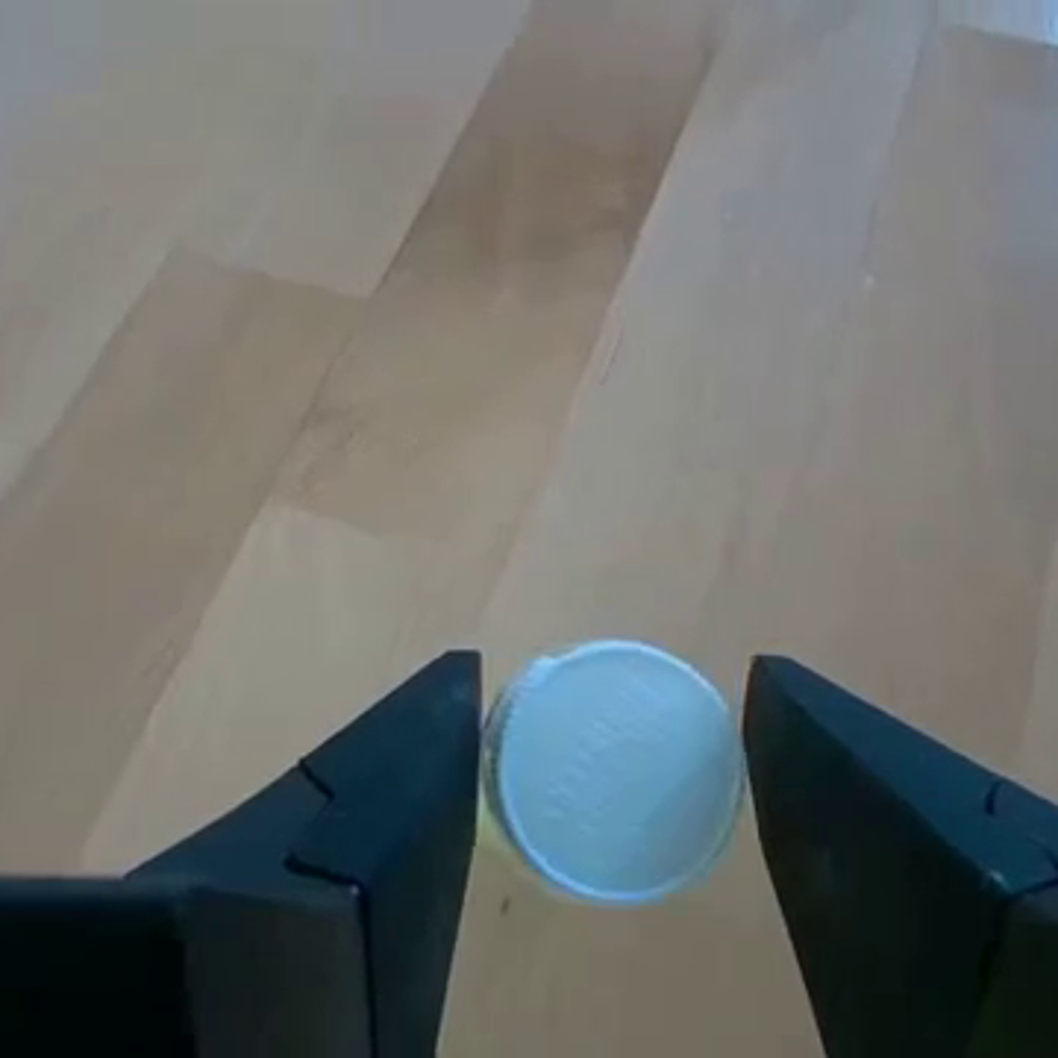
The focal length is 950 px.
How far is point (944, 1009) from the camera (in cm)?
6.5
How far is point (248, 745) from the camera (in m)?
0.162
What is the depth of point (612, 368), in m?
0.192
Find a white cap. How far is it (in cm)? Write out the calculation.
Position in the image: (612, 739)
Endpoints: (614, 642), (614, 900)
Span in pixels = 900 - 642 = 258 px
Actual span ≈ 2.7 cm
Distance = focal length * actual span / span in pixels = 950 * 2.7 / 258 = 9.9 cm
